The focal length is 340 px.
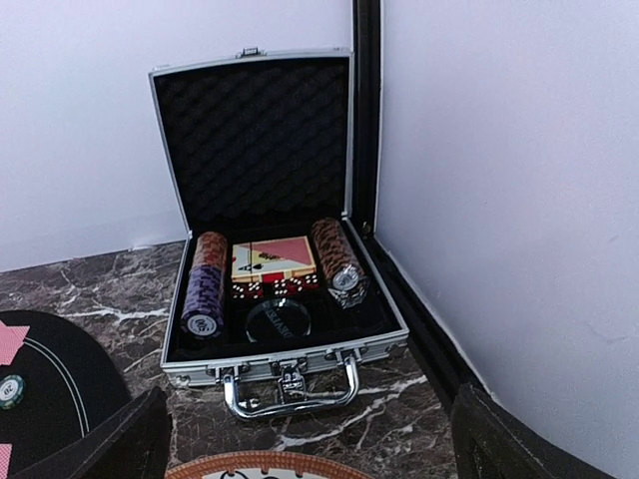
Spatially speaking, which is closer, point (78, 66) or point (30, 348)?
point (30, 348)

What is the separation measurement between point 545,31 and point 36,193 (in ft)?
2.00

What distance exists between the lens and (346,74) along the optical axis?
32.0 centimetres

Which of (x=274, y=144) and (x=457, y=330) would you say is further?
(x=274, y=144)

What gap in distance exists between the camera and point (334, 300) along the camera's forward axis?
1.074 ft

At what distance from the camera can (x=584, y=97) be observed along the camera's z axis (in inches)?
5.84

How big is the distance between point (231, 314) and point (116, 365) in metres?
0.13

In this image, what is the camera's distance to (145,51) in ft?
1.13

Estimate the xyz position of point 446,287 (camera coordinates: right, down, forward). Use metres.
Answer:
(0.146, 0.051, 0.344)

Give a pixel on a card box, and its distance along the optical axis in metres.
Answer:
[271, 257], 0.371 metres

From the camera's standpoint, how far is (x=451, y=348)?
319mm

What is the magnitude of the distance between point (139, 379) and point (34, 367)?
134 millimetres

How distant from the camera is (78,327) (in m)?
0.31

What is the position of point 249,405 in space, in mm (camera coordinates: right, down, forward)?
(-49, 132, 248)

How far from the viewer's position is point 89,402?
236 millimetres

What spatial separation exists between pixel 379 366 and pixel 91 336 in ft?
0.97

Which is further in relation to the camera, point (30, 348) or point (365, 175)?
point (365, 175)

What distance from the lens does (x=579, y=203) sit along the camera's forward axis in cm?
17.2

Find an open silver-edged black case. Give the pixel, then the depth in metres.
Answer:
(280, 350), 0.257 metres
